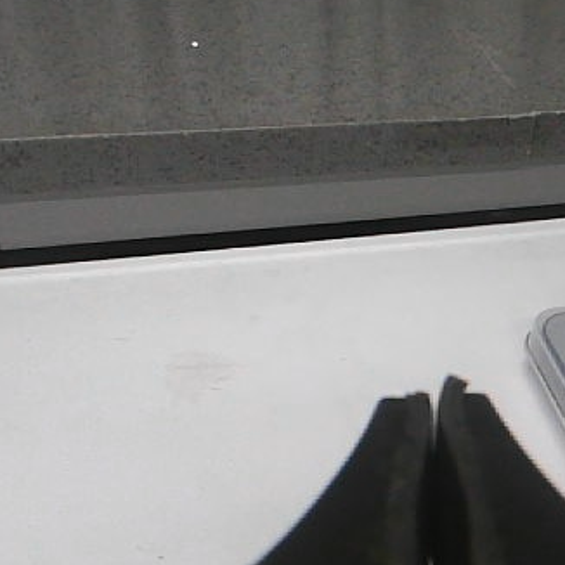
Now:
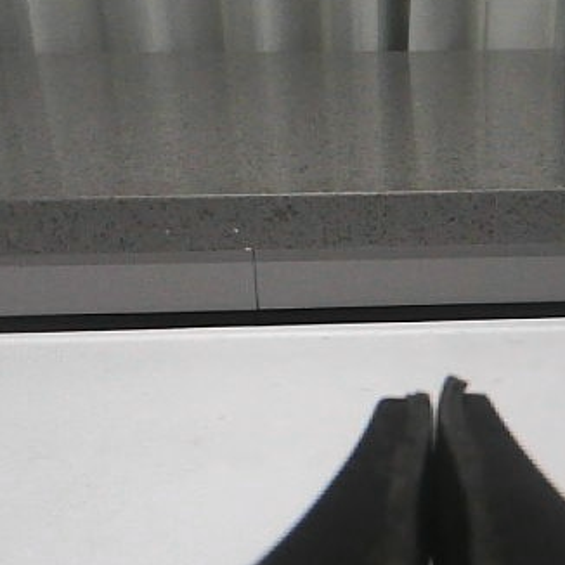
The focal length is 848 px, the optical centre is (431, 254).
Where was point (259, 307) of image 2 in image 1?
[0, 248]
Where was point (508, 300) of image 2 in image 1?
[265, 226]
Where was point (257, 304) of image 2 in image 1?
out of view
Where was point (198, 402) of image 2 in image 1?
out of view
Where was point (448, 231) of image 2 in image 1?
[198, 169]
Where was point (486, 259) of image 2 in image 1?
[240, 190]
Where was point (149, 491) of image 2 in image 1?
out of view
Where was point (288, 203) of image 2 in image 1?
[22, 148]
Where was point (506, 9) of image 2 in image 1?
out of view
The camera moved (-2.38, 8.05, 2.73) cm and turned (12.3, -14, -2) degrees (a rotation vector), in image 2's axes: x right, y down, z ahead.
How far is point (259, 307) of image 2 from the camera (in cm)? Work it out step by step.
Same point in image 1: (0, 248)
Lens distortion: small
With the camera's turn undone = (0, 248) rotated by (-12.3, 14, 2) degrees = (229, 415)
Parallax in y = 415 - 307 = 108 px
Pixels from centre = 415 - 254 = 161 px
Depth = (focal length × move down - pixels from centre × move ahead) / parallax = (848 × 8.05 - 161 × 2.73) / 108 = (6826.4 - 439.53) / 108 = 6386.87 / 108 = 59.1 cm
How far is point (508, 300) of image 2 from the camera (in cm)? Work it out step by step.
Same point in image 1: (265, 226)
Lens distortion: small
With the camera's turn undone = (265, 226) rotated by (-12.3, 14, 2) degrees = (472, 407)
Parallax in y = 407 - 300 = 107 px
Pixels from centre = 407 - 254 = 153 px
Depth = (focal length × move down - pixels from centre × move ahead) / parallax = (848 × 8.05 - 153 × 2.73) / 107 = (6826.4 - 417.69) / 107 = 6408.71 / 107 = 59.9 cm
